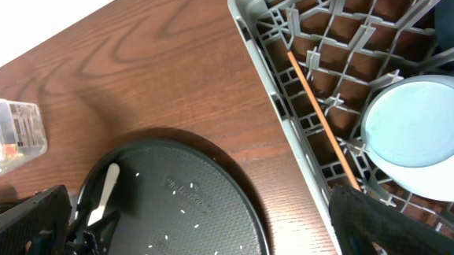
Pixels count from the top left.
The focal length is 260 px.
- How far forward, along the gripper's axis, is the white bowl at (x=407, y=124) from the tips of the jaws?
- The forward offset of the white bowl at (x=407, y=124) from the gripper's fingertips along the approach axis is 133 millimeters.
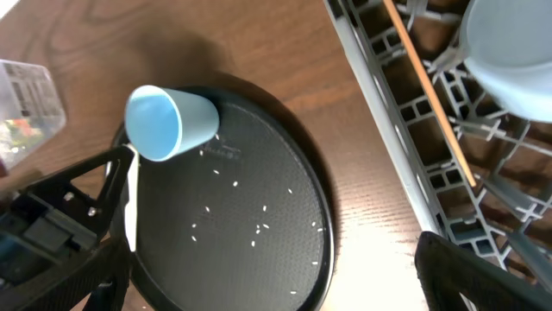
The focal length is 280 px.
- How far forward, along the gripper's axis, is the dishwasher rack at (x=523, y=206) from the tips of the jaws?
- The forward offset of the dishwasher rack at (x=523, y=206) from the gripper's fingertips along the approach axis is 70 millimeters.
